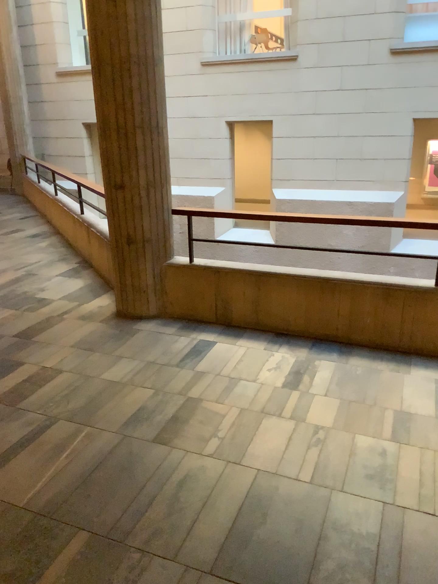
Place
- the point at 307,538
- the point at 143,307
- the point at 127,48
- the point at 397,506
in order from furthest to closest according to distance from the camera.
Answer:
the point at 143,307 > the point at 127,48 > the point at 397,506 > the point at 307,538

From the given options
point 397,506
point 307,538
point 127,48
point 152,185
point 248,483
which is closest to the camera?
point 307,538

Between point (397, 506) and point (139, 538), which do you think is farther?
point (397, 506)

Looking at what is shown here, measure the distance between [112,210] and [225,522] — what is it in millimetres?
2543

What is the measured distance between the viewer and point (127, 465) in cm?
236

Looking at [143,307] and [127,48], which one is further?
[143,307]

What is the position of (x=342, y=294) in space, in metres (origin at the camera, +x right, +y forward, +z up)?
(0.91, 3.54, -0.06)

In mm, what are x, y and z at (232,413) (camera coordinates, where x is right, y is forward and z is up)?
(84, 2775, -730)

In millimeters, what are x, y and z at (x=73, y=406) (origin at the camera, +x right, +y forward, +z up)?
(-857, 2859, -712)

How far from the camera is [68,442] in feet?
8.32

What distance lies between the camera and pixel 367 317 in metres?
3.50

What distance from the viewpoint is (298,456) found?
2.40 m

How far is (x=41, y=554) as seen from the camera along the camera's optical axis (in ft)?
6.21

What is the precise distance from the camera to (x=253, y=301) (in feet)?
12.5

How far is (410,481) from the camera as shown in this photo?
2.21 meters

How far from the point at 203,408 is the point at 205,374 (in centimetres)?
40

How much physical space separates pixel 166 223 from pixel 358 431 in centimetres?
221

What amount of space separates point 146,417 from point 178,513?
2.46 feet

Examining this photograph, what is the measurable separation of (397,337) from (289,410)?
114cm

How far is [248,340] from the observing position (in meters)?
3.69

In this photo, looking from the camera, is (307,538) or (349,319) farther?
(349,319)

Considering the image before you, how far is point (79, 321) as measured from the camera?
13.3ft

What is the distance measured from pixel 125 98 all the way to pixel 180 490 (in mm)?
2714
